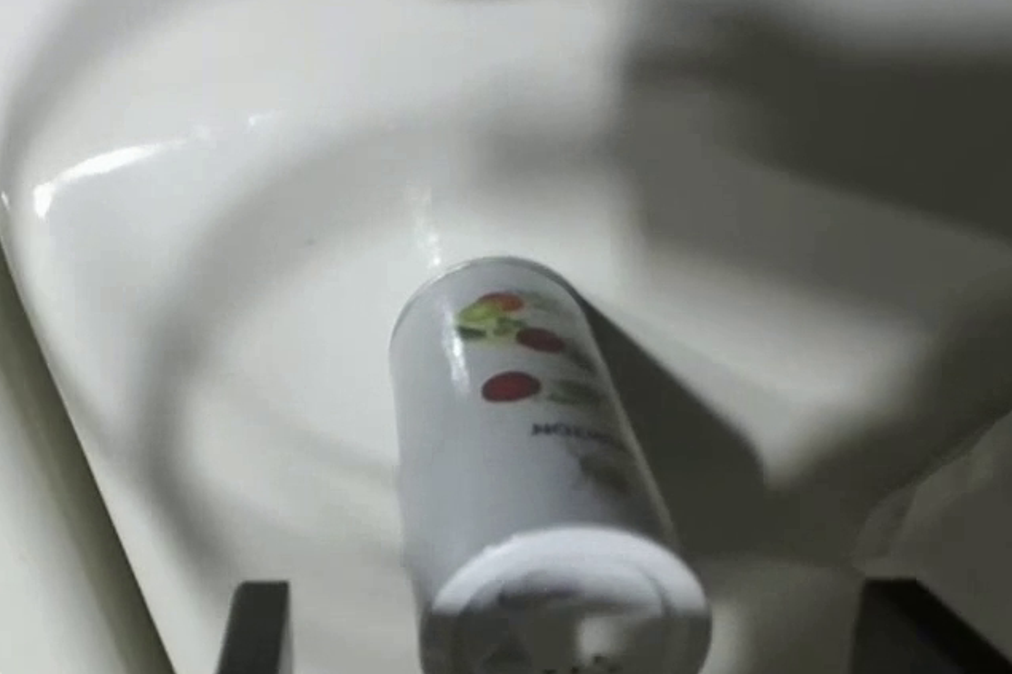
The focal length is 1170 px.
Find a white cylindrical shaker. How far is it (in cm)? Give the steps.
Location: (564, 611)
Edge pixels: (406, 556), (642, 457)
Span in the image = sqrt((642 - 406)**2 + (556 - 457)**2) = 256 px
Actual span ~ 3.7 cm
Depth = focal length * actual span / span in the image = 1170 * 3.7 / 256 = 16.9 cm
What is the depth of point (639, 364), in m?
0.236
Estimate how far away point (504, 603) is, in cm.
15.3
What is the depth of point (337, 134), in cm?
21.5
